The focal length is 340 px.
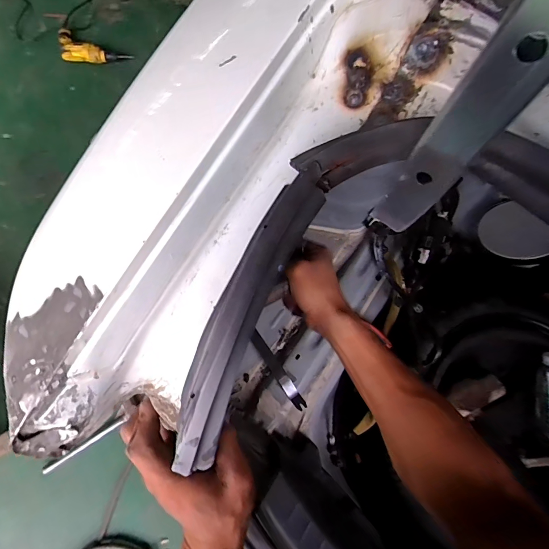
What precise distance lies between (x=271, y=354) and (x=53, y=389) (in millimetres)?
523

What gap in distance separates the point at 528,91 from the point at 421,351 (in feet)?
1.99

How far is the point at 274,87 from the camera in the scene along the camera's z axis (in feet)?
0.65

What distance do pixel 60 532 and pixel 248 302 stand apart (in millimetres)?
1302

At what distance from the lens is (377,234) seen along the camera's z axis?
0.74m

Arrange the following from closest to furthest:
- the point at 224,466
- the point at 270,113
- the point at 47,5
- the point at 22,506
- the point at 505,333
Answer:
the point at 270,113
the point at 224,466
the point at 505,333
the point at 22,506
the point at 47,5

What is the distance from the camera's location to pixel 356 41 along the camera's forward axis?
206mm

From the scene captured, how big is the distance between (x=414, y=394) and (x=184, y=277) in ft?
0.88

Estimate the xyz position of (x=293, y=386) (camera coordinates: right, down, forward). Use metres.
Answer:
(0.037, 0.216, 0.658)

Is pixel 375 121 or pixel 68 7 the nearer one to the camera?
pixel 375 121

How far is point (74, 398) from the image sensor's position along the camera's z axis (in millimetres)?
184

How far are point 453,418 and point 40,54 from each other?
211.8 centimetres

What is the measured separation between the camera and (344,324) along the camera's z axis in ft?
1.23

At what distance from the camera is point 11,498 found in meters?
1.03

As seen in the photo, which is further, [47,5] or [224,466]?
[47,5]

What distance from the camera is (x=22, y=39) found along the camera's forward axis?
61.51 inches

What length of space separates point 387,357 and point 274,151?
0.827 feet

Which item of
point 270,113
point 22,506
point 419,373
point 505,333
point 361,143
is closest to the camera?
point 361,143

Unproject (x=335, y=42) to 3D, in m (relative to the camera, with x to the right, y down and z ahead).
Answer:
(0.037, -0.143, 0.210)

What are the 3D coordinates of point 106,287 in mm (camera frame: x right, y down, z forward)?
(-86, 7, 174)

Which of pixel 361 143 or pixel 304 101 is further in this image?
pixel 304 101

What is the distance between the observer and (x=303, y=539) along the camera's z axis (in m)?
0.40

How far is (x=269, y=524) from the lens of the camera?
39.9 centimetres
